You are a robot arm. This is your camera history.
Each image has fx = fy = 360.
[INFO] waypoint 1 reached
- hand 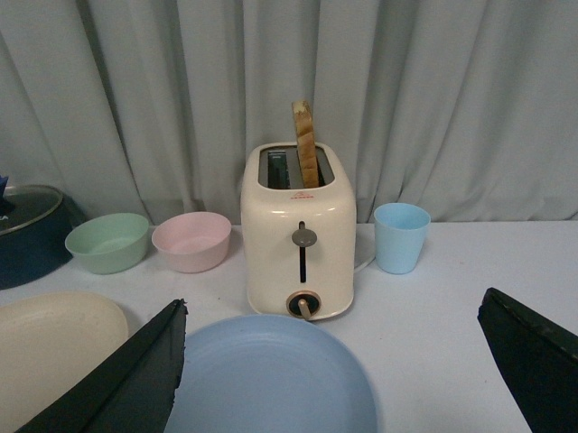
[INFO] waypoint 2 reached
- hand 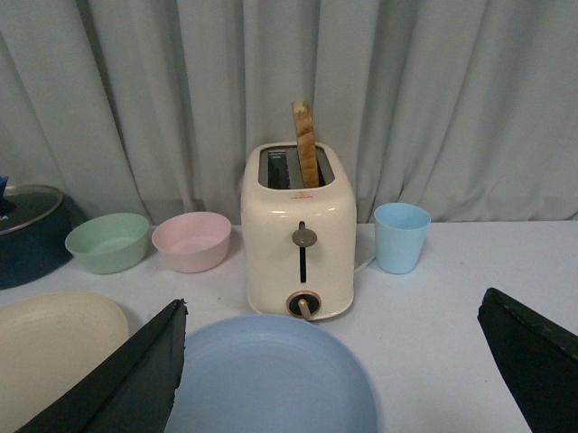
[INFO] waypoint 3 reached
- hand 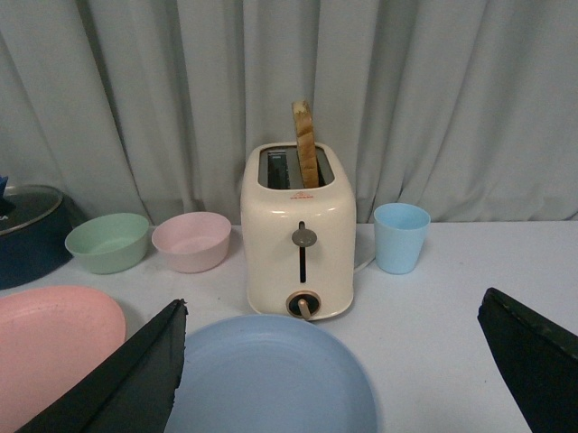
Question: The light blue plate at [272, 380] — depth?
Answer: 365 mm

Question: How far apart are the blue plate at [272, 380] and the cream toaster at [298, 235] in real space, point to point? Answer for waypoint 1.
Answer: 151 mm

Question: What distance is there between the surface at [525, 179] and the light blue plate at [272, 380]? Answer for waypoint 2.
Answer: 506 mm

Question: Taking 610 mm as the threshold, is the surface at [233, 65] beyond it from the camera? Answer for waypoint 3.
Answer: No

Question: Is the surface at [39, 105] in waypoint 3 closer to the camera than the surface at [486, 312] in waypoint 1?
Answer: No

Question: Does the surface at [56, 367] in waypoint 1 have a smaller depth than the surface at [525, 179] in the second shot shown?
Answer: Yes

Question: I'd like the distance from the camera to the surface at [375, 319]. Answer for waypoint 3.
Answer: 446 mm

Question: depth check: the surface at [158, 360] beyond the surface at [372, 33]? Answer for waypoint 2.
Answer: No

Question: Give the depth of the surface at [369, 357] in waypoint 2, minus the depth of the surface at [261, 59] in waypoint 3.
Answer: -85 mm

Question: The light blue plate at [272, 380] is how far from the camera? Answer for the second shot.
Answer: 364 mm

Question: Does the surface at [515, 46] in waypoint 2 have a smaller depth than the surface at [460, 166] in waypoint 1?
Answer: Yes

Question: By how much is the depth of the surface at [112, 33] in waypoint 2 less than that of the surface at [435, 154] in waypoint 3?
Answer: 85 mm

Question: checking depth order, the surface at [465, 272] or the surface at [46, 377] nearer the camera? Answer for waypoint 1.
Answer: The surface at [46, 377]

